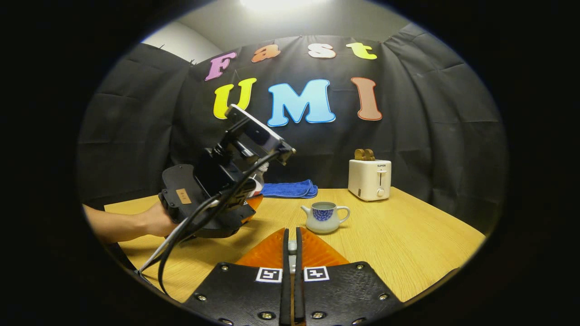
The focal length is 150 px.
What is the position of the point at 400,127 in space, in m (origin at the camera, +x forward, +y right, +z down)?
(0.623, 0.621, -0.254)

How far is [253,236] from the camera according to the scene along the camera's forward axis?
11.44 inches

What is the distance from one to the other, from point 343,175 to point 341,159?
0.094 meters

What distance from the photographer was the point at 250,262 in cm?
7.8

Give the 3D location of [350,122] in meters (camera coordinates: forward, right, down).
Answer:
(0.682, 0.310, -0.264)

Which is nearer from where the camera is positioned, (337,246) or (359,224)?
(337,246)

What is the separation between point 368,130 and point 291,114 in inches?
16.70

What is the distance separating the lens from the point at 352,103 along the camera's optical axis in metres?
0.669

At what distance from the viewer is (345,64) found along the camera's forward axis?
649mm

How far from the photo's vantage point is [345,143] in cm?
69.7

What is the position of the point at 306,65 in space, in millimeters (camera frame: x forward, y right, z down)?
(694, 95, -709)

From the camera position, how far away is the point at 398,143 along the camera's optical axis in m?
0.636

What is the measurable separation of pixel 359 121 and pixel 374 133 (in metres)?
0.108

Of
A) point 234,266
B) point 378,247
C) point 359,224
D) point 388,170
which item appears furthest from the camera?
point 388,170

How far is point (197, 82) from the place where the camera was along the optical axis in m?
0.799

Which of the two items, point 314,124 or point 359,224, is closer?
point 359,224

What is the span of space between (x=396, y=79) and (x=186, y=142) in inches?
58.15

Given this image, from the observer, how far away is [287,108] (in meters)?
0.726

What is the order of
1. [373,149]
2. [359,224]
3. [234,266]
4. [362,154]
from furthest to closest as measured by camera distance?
[373,149] > [362,154] > [359,224] > [234,266]

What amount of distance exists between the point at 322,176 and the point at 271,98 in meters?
0.568

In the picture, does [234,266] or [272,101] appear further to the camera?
[272,101]

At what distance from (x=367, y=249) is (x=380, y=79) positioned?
3.213ft

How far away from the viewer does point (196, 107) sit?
791 millimetres
